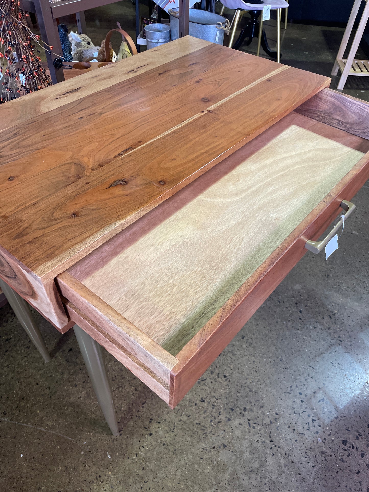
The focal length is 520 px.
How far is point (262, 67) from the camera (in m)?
1.658
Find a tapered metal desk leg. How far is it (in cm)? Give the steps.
Position in the image: (96, 375)
Edges: (75, 324), (117, 434)
Apparent size = √((117 - 75)² + (434 - 324)²) = 118 px
True size ≈ 32.0 cm
Depth = focal length · true size / apparent size = 520 · 32.0 / 118 = 141.0 cm
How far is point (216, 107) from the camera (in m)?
1.493
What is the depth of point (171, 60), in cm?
165.0
